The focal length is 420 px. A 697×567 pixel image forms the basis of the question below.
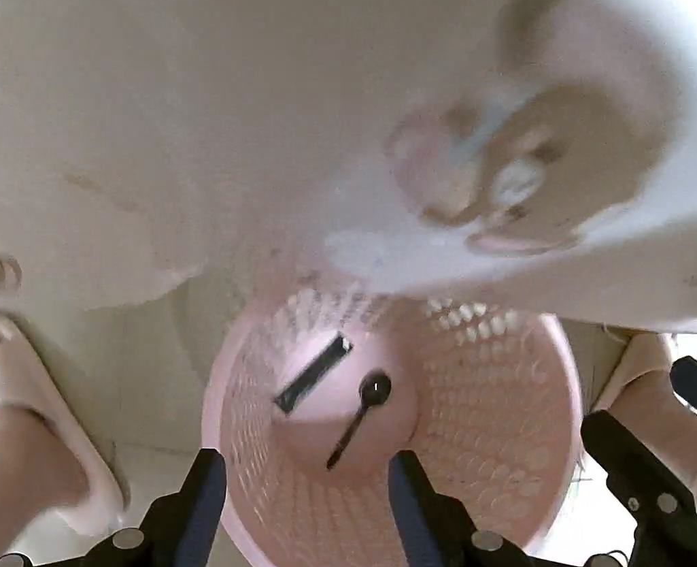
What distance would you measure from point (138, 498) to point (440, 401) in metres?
0.345

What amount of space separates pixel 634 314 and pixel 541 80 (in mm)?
173

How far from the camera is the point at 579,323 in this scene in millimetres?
504

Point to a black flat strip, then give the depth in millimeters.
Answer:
[313, 374], 418 millimeters

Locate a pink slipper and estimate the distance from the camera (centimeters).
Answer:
[8, 375], 31.2 centimeters

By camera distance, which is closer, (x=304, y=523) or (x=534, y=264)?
(x=534, y=264)

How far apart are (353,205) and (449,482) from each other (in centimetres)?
32.1

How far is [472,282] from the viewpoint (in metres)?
0.162

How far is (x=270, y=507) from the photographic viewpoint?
255 millimetres

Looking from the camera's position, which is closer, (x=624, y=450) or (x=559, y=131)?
(x=559, y=131)

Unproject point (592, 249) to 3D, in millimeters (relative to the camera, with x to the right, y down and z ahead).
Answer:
(68, -12, 102)

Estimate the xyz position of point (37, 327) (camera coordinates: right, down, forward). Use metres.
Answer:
(-0.348, 0.037, 0.375)

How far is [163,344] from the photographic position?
1.323 ft

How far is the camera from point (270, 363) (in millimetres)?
338

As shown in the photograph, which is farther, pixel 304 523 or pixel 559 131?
pixel 304 523

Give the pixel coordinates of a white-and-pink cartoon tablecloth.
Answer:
[240, 102]

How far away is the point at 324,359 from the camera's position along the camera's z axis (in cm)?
42.4

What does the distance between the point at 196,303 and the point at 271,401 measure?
12.9cm

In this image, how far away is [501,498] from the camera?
272mm

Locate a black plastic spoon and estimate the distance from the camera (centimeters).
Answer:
[360,412], 41.9 centimeters

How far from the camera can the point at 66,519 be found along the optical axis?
320mm

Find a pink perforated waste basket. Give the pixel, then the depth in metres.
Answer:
[498,463], 0.302 metres
